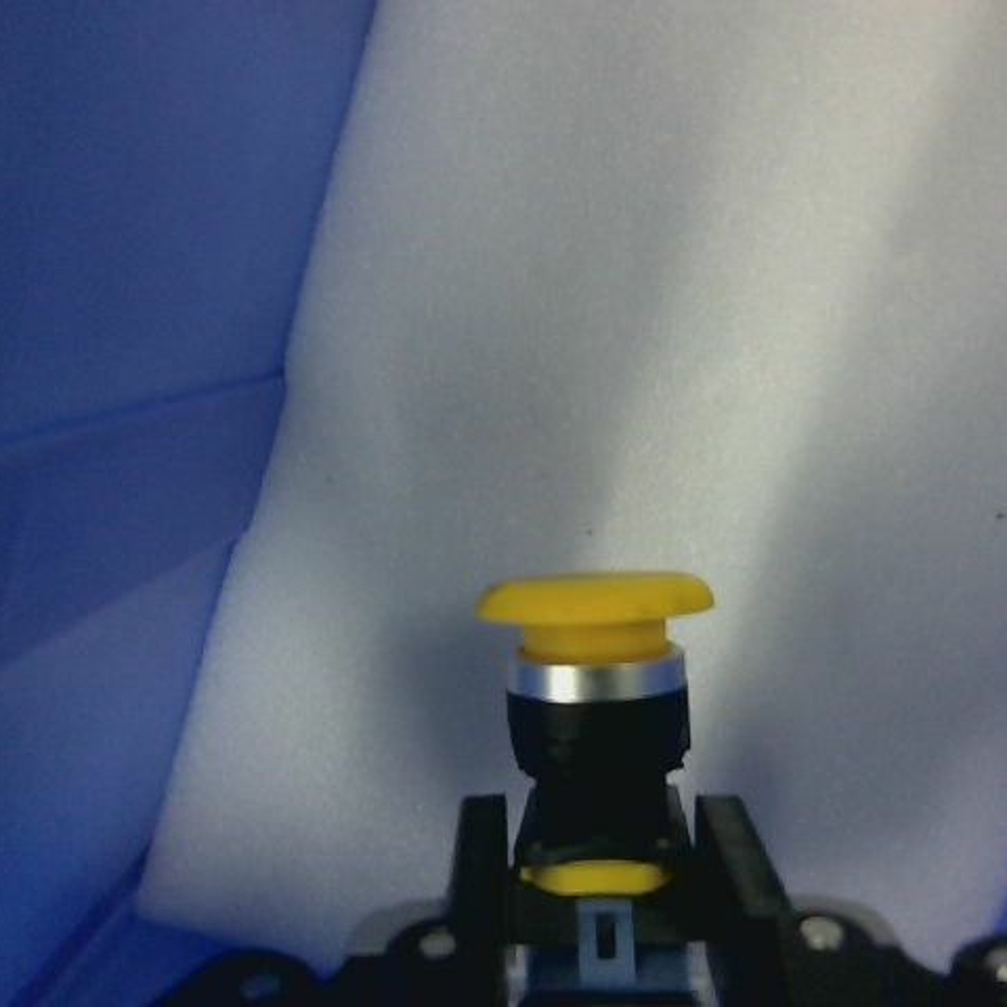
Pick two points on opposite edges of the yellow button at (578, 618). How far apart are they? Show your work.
Physical size ~ 3.1 cm
Edge pixels: (494, 622), (689, 614)
Size in pixels = sqrt((689 - 494)**2 + (622 - 614)**2) = 195 px
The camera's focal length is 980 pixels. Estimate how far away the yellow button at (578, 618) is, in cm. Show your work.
Distance from the camera = focal length * physical size / size in pixels = 980 * 3.1 / 195 = 15.6 cm
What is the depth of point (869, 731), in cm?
19.8
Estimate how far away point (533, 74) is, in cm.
17.7
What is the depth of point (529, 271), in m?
0.185
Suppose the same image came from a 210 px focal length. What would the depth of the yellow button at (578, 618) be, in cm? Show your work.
Distance from the camera = focal length * physical size / size in pixels = 210 * 3.1 / 195 = 3.3 cm
